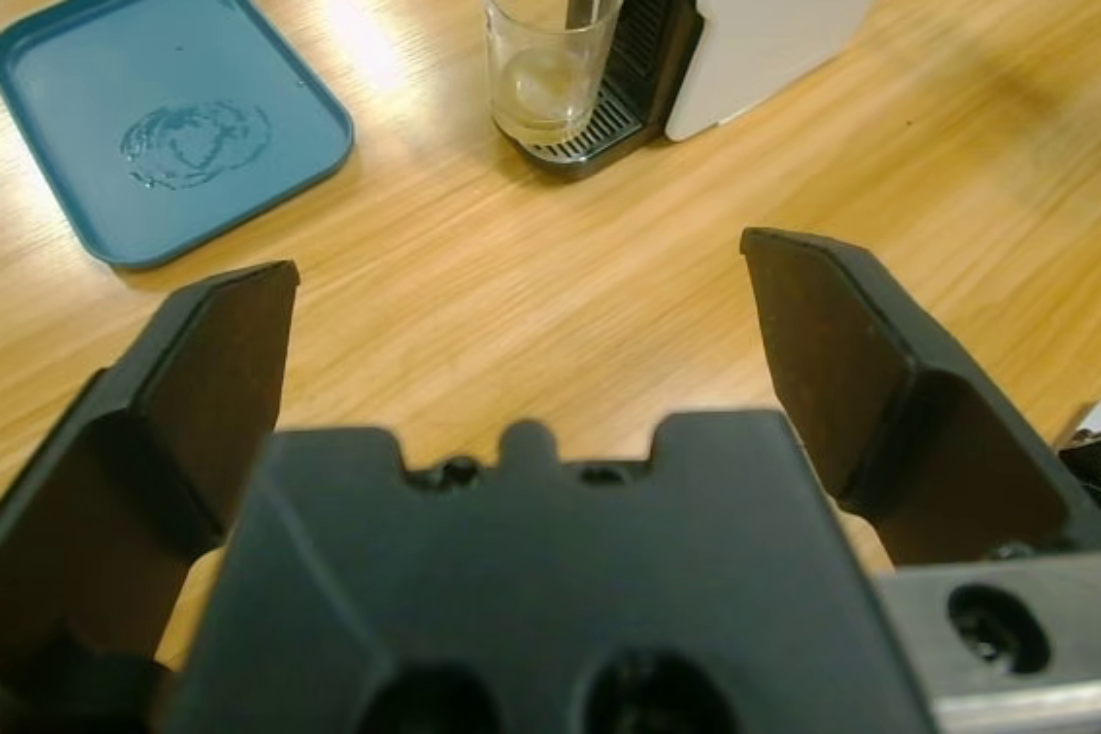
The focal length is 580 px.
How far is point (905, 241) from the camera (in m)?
0.367
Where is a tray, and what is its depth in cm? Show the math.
Pixel: (164, 107)
Edge pixels: (41, 169), (282, 40)
Size in the image = sqrt((282 - 41)**2 + (169 - 40)**2) = 273 px
Actual size ~ 17.2 cm
Distance = focal length * actual size / size in the image = 580 * 17.2 / 273 = 36.5 cm
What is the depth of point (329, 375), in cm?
30.9
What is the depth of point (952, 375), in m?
0.070
